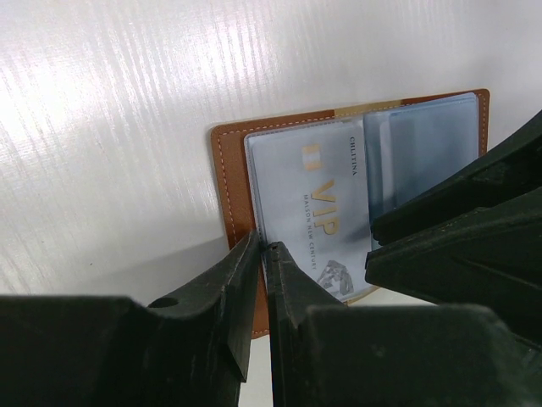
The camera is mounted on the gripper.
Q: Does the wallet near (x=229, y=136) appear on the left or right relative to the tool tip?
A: left
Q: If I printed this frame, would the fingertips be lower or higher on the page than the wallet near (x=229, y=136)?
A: lower
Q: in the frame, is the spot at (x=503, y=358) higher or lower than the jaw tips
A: lower
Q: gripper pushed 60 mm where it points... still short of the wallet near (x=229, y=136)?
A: no
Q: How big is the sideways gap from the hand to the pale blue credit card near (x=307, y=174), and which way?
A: right by 2.2 cm
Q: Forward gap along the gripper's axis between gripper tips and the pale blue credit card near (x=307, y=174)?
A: about 2.7 cm
